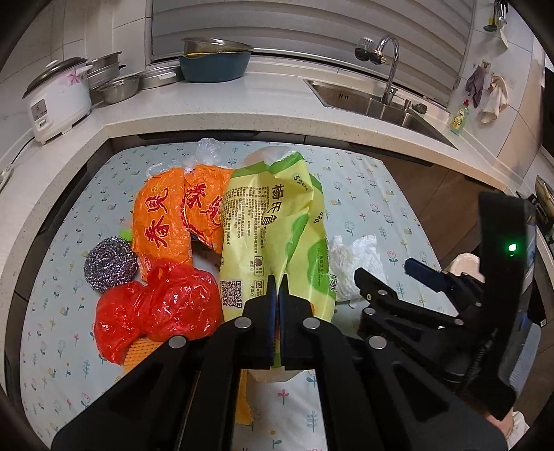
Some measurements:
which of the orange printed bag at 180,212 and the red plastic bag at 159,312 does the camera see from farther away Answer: the orange printed bag
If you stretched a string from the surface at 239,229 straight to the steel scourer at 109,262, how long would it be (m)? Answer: 0.178 m
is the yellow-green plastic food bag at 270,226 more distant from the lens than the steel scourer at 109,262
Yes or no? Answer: no
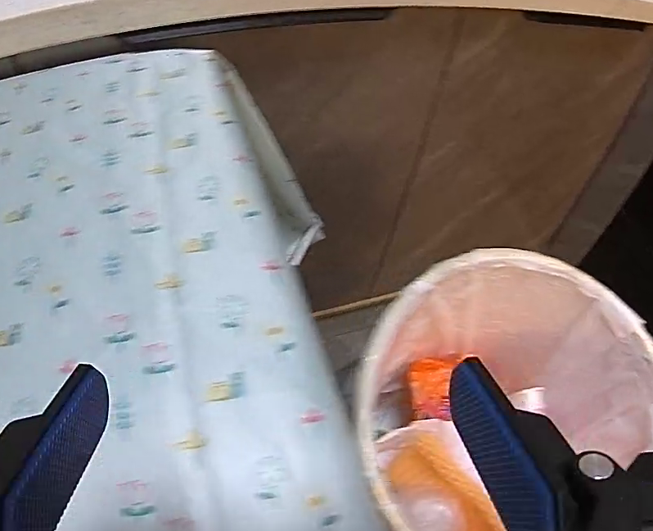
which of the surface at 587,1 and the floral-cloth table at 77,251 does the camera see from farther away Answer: the surface at 587,1
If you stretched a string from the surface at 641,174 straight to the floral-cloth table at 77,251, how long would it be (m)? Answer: 1.014 m
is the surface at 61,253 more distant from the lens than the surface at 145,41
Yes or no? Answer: no
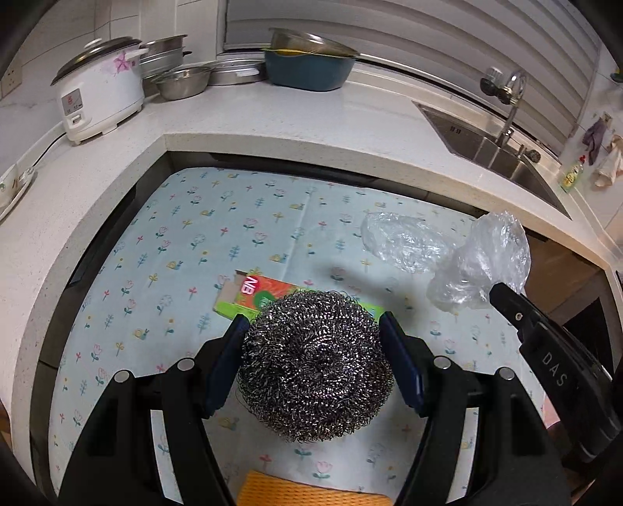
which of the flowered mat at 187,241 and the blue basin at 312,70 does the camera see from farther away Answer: the blue basin
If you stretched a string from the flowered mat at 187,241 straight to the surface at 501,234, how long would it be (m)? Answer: 0.351 m
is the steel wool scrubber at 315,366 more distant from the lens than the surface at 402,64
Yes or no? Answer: no
